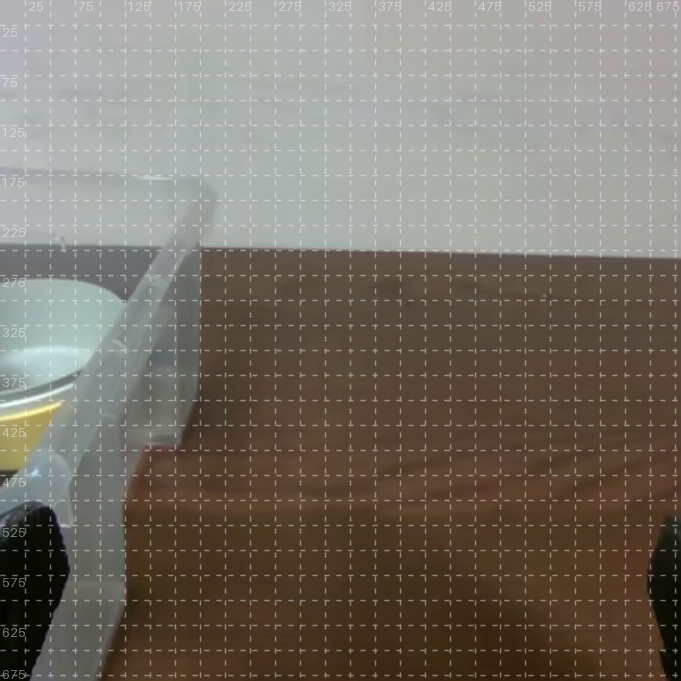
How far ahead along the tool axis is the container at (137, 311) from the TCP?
13.9 cm
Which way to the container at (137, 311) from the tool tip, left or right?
left
